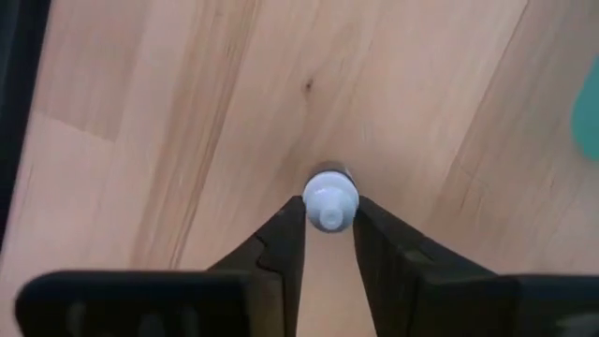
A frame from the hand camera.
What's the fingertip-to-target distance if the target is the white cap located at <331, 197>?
About 2.0 centimetres.
